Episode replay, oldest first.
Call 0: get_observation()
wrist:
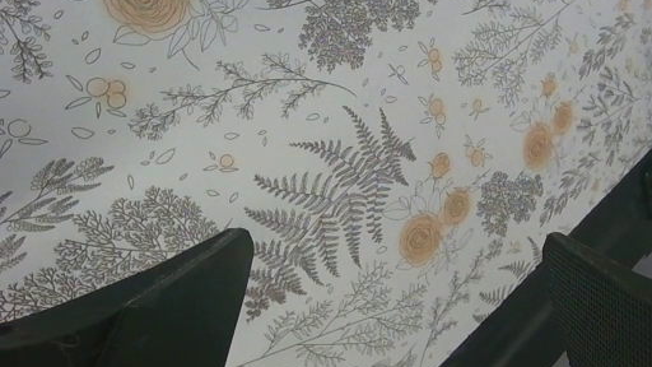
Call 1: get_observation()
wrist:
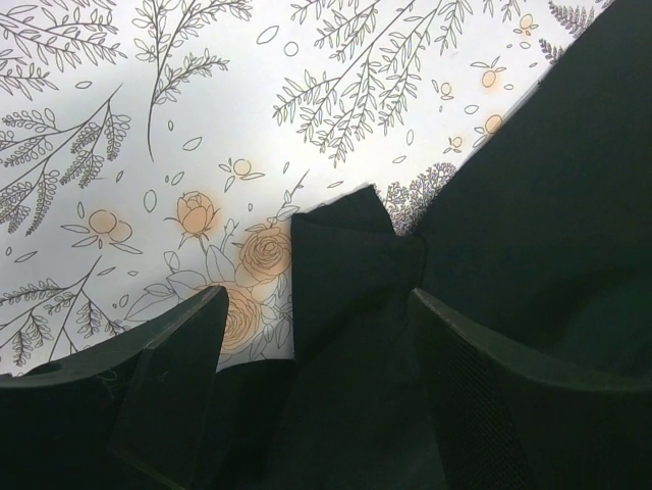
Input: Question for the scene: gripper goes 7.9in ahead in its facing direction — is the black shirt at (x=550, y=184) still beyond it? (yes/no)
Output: no
